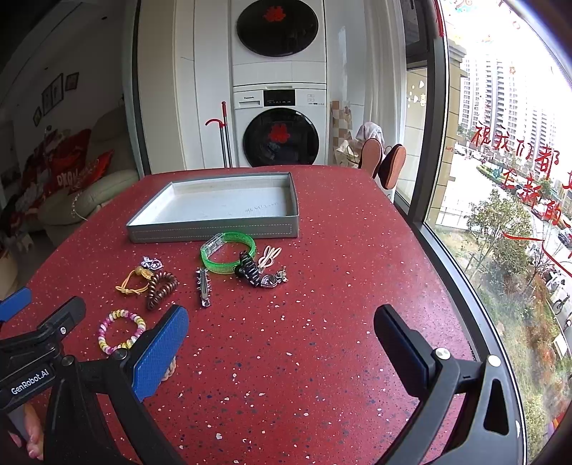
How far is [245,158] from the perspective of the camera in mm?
1398

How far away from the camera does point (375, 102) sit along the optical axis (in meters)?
1.014

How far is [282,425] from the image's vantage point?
12.4 centimetres

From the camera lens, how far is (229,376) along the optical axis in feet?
0.524

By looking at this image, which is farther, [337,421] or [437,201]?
[437,201]

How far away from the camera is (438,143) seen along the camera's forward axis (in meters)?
0.792

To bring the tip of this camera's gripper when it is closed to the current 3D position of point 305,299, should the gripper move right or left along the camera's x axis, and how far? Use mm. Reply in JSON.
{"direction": "right", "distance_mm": 26}

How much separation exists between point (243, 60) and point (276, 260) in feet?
4.523

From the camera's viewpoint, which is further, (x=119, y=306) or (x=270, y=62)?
(x=270, y=62)

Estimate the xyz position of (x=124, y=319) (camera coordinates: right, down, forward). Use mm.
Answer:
(-182, 88, 201)

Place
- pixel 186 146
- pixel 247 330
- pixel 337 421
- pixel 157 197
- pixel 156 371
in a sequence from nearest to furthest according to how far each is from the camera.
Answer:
pixel 156 371 < pixel 337 421 < pixel 247 330 < pixel 157 197 < pixel 186 146

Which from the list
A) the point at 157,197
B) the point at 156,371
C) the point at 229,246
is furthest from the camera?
the point at 157,197

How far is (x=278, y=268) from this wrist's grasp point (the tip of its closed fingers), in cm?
14.4

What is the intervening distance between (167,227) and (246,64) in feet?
4.254

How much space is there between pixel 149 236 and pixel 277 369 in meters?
0.287

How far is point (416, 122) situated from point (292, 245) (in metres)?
1.395

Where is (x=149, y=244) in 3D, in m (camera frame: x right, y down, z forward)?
(-0.218, 0.001, 0.324)

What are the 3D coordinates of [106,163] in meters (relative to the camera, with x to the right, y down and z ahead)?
(-1.302, -0.609, 1.188)

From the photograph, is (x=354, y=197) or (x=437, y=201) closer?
(x=354, y=197)

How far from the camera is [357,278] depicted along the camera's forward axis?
252mm

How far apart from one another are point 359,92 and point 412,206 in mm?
829

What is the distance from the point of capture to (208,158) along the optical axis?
1.430 metres

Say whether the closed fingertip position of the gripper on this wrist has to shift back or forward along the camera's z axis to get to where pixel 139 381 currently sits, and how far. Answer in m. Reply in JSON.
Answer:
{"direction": "back", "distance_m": 0.074}

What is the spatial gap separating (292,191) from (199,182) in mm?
225

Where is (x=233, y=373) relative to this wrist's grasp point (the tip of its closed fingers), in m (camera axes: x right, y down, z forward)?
(-0.041, 0.075, 0.033)

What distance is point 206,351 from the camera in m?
0.179

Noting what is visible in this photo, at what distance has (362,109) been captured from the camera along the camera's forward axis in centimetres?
121.0
